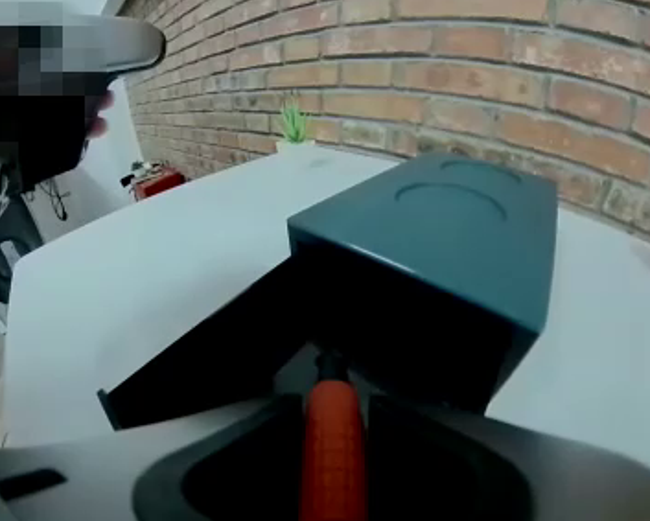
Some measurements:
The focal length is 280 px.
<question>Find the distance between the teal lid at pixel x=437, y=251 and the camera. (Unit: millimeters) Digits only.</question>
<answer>138</answer>
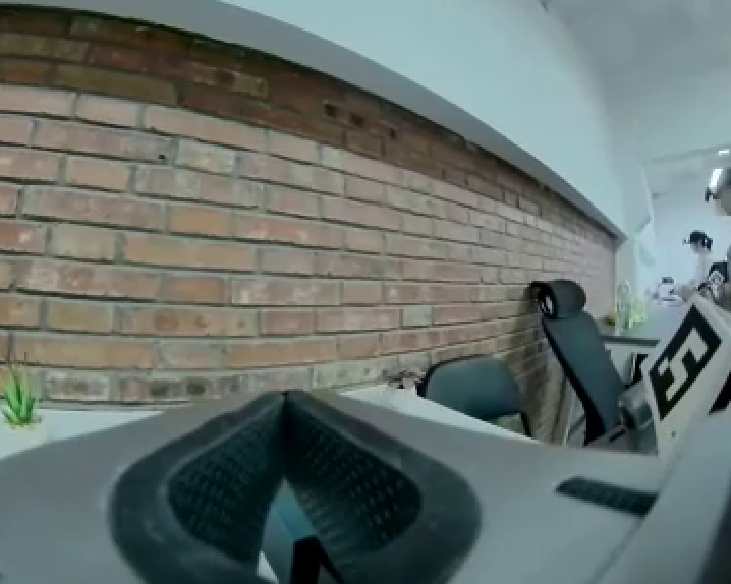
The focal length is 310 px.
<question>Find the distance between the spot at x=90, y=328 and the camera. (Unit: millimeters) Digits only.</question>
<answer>349</answer>
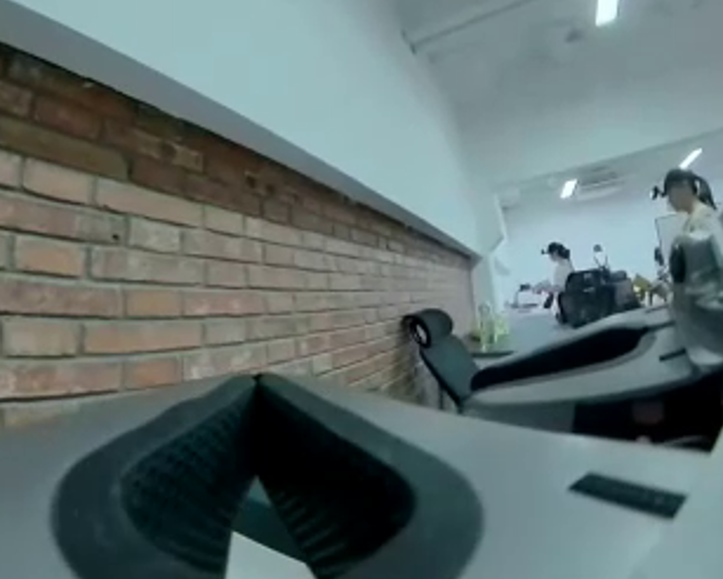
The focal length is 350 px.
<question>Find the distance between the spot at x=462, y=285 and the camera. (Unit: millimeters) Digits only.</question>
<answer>3170</answer>
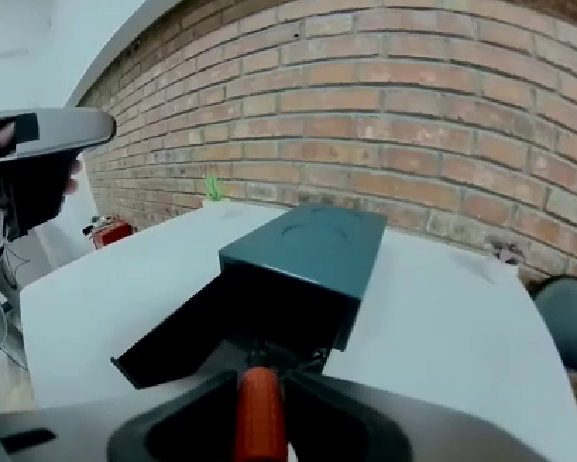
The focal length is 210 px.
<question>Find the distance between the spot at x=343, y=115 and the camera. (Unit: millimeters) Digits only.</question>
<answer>446</answer>
